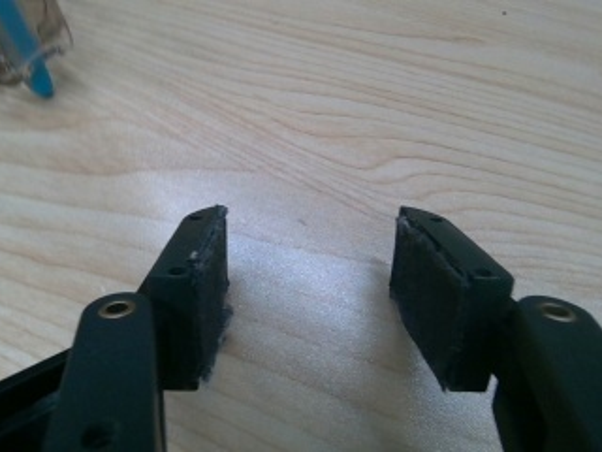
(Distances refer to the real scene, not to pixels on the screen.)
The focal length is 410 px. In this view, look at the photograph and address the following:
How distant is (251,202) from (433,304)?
0.209ft

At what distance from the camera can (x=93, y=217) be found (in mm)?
118

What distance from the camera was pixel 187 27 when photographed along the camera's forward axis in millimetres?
164

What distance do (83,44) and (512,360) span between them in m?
0.177

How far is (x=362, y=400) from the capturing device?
0.316 ft

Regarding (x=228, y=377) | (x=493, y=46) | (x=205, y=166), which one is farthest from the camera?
(x=493, y=46)

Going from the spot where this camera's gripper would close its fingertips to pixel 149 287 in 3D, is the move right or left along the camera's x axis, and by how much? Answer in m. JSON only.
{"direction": "left", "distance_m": 0.028}

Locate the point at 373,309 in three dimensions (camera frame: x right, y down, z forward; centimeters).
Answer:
(1.9, 2.2, 10.8)

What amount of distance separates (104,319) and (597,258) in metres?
0.127

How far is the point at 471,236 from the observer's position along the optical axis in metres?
0.120

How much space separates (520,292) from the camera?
11.2cm

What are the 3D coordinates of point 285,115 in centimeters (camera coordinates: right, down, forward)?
(-0.6, -3.8, 14.1)

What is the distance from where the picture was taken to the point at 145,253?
0.113 m

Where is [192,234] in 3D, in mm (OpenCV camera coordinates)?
(-22, 2, 83)

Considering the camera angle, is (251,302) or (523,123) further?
(523,123)

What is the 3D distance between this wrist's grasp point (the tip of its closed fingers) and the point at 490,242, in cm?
5.2

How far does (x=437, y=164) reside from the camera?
0.133m

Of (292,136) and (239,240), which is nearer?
(239,240)

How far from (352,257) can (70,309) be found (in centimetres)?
7.7

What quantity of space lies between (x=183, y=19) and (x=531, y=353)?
17.0 cm

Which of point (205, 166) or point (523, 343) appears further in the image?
point (205, 166)

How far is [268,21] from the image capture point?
0.167 m

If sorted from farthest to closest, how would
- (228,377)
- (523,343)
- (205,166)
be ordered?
1. (205,166)
2. (228,377)
3. (523,343)

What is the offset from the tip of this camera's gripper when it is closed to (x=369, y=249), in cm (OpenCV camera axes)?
(1.7, 0.0, 0.4)

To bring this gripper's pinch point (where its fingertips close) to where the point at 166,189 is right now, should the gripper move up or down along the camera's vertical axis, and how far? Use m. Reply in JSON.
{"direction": "up", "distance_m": 0.018}

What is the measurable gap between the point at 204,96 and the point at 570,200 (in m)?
0.124

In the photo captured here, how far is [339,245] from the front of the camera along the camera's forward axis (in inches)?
4.59
